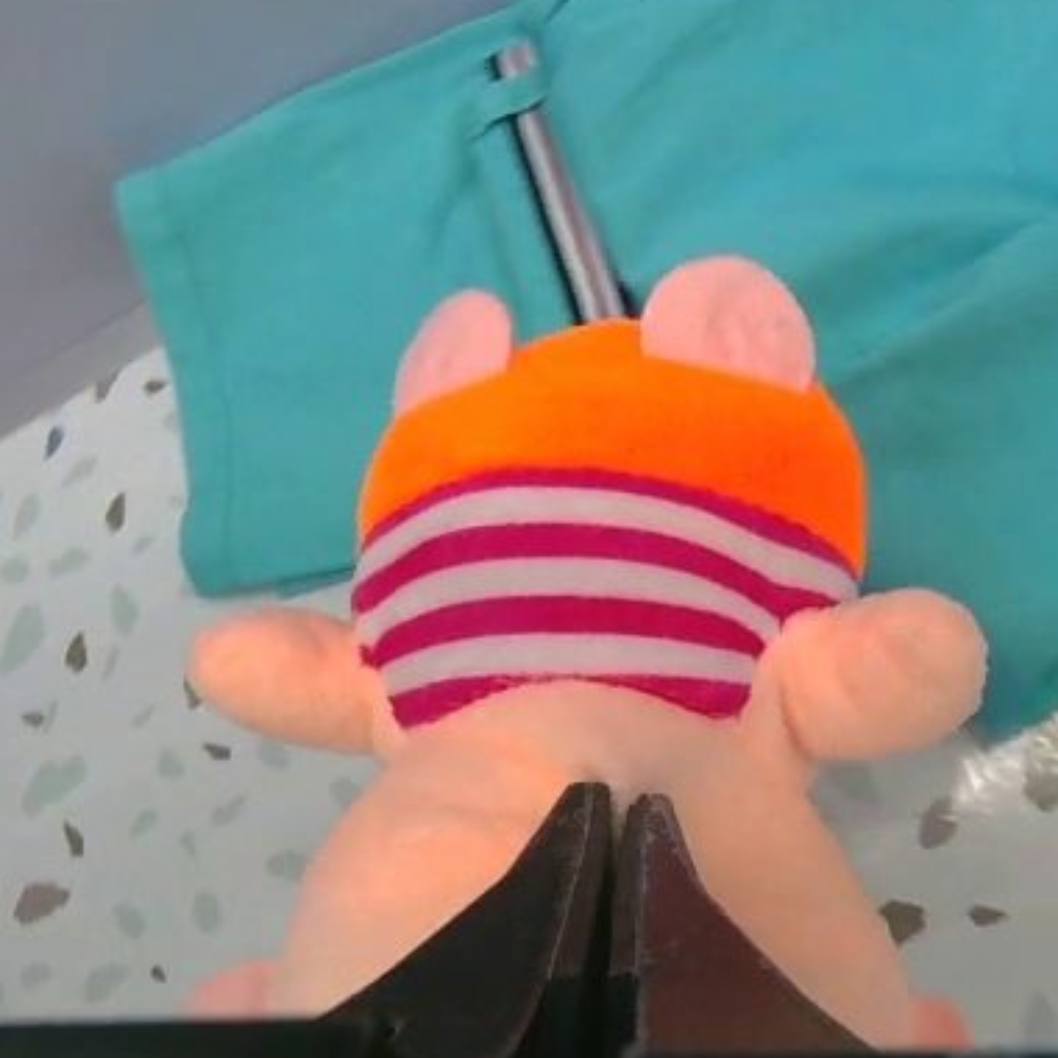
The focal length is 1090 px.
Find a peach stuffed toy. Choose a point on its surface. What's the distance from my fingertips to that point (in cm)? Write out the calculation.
Where the fingertips would meet: at (620, 815), depth ≈ 14.8 cm
Peach stuffed toy: at (608, 558), depth ≈ 16.3 cm
Forward = object depth - fingertip depth = 16.3 - 14.8 = 1.5 cm
Right of the fingertips ≈ -0.3 cm
Down from the fingertips ≈ -3.6 cm
Straight-line distance = √(forward² + right² + down²) = √(1.5² + (-0.3)² + (-3.6)²) = 3.9 cm
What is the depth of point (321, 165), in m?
0.348
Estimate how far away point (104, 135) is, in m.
0.334
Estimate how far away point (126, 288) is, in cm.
37.6
